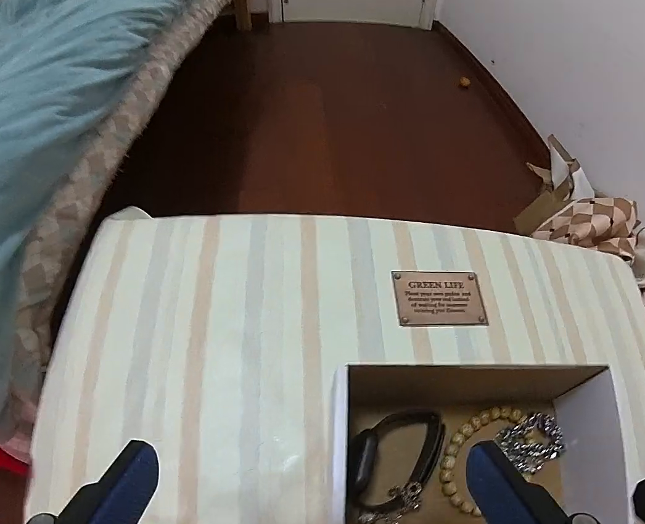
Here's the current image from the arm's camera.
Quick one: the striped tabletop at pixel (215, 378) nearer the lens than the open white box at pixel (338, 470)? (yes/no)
No.
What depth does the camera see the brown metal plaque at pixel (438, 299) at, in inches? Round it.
It's about 11 in away.
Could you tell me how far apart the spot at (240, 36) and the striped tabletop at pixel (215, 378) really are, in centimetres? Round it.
It comes to 201 cm.
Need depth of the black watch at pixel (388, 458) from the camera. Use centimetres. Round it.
21 cm, roughly.
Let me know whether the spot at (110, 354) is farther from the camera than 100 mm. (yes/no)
Yes.
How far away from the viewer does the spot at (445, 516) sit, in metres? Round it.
I'd say 0.19 m.
